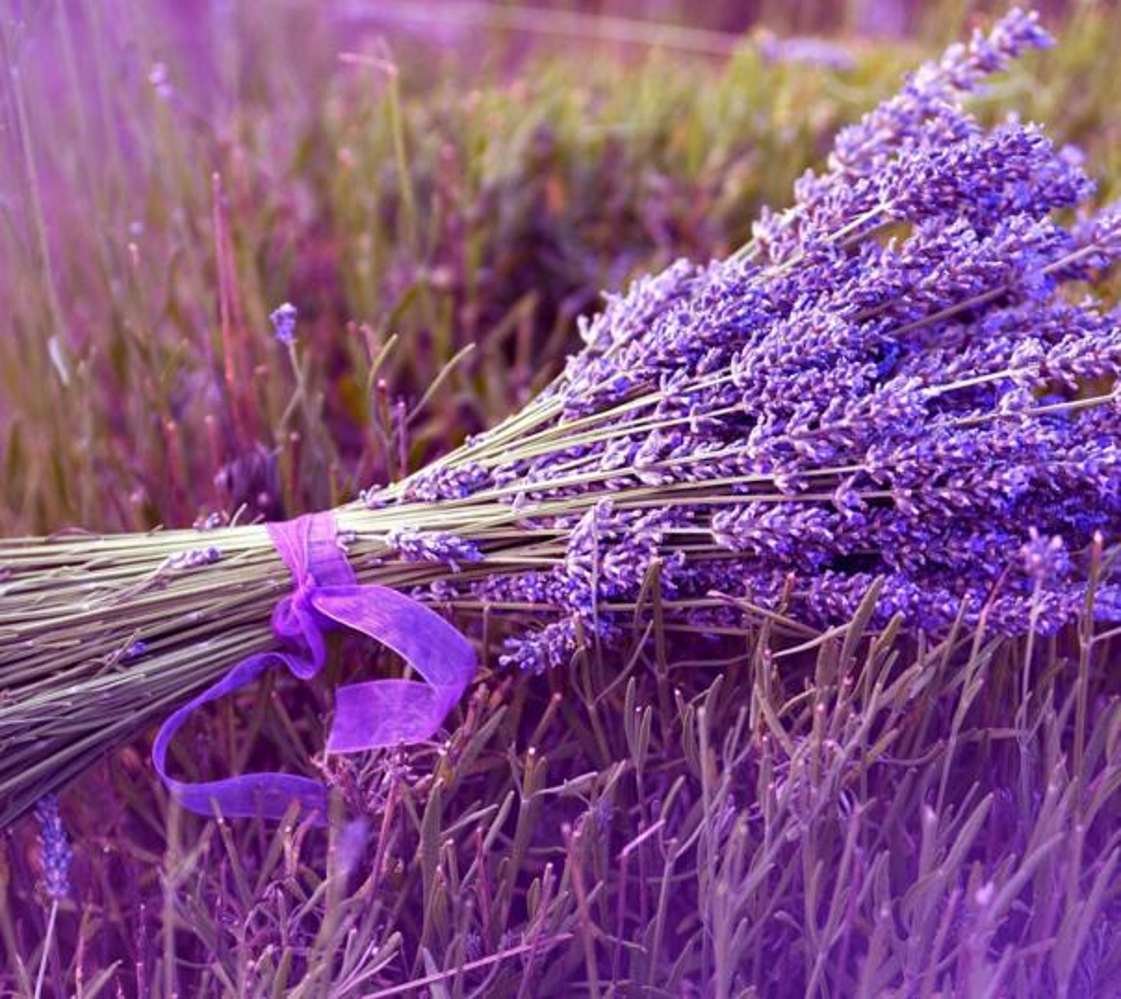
Q: What distance separates the purple flower at 54,849 from the camera?
A: 26.0 inches
Q: For the log: distance between point 368,804 and the purple flower at 54,849?
A: 4.3 inches
Q: Range to point 817,335?
A: 26.2 inches
Q: Report the depth value at point 724,322.
A: 27.0 inches
Q: Work out how far point 368,804 is from the camera's viewpoint.
A: 26.3 inches
Q: Say the depth of point 589,454.
A: 27.7 inches
Q: How far apart, point to point, are point 589,454 and point 817,335?
A: 3.8 inches
